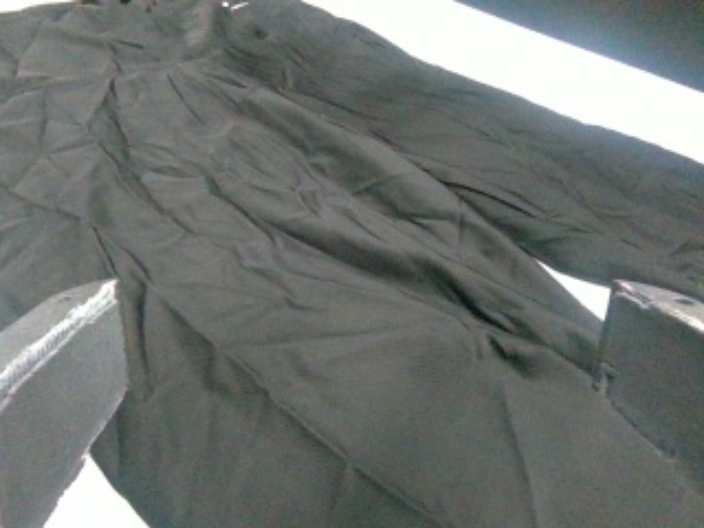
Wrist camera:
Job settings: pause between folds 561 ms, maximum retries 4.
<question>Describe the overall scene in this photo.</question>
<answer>A dark, wrinkled piece of fabric, possibly a garment, is spread over a white surface and fills most of the view. Two dark gripper jaws with worn edges reach in from the left and right sides. A dark area is visible in the top right corner.</answer>
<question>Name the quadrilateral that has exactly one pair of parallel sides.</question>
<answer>A trapezoid (trapezium in British English)</answer>
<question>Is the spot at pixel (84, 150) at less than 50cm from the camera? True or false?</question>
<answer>True</answer>
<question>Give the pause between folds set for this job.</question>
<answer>561 ms</answer>
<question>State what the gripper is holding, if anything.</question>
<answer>Nothing appears to be held between the jaws.</answer>
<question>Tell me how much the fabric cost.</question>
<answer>I can't tell the fabric's price from a photo.</answer>
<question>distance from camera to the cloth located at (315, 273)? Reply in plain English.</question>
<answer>Its depth is about 20.2cm.</answer>
